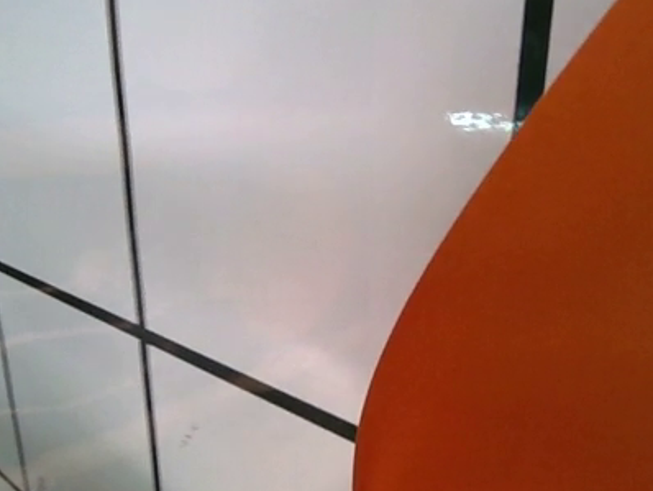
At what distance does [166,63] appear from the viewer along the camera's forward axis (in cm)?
13.6

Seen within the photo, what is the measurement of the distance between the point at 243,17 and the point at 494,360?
0.073 metres

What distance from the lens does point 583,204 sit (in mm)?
80

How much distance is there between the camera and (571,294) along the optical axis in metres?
0.083

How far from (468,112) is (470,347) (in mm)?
33

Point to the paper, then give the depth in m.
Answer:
(643,316), 0.078 m

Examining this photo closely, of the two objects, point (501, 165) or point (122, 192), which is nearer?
point (501, 165)

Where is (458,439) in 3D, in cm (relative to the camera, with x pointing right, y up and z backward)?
(2.1, -3.0, -9.8)

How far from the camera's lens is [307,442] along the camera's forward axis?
0.127 metres

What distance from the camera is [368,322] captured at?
0.109m

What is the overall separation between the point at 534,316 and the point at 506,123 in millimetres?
26

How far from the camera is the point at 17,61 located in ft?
0.602

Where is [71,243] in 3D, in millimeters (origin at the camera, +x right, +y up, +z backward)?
(-71, 0, -183)

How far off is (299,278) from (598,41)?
0.064 meters

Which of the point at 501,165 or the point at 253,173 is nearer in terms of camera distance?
the point at 501,165

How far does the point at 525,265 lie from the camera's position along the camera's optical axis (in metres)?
0.086

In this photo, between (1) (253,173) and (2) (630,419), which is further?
(1) (253,173)

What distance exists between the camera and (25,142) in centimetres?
19.1
